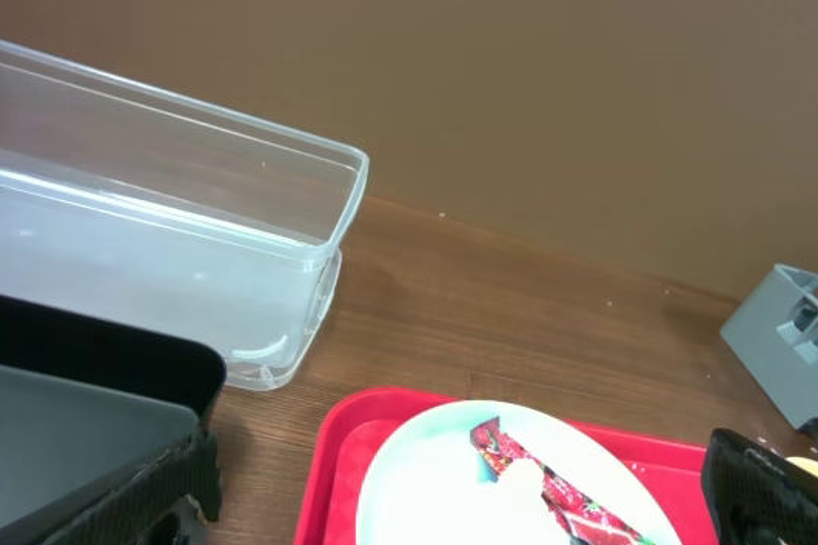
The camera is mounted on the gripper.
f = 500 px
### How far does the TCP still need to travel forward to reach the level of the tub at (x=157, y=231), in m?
0.169 meters

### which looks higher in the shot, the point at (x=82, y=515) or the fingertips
the fingertips

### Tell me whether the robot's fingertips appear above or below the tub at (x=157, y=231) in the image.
below

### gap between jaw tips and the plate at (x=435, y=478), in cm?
19.9 centimeters

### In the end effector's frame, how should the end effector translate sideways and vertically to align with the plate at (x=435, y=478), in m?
left: 0.016 meters, down: 0.150 meters

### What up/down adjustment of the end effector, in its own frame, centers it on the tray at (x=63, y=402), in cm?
down: 9.7 centimeters

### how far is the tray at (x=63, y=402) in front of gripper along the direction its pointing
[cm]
13.0 centimeters

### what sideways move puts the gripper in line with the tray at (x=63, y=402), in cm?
left: 20.6 centimeters

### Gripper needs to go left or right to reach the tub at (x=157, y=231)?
left

